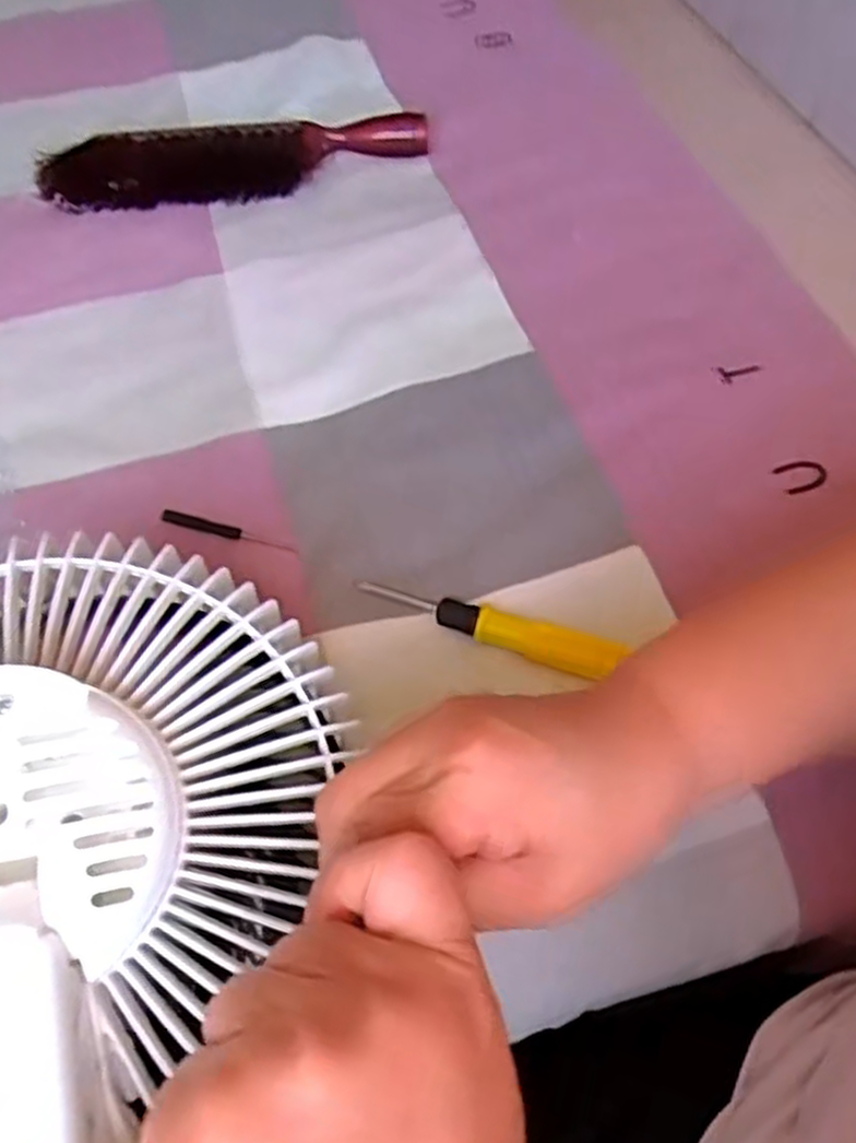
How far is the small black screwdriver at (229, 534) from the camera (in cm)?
45.8
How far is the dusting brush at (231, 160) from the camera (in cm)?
62.7
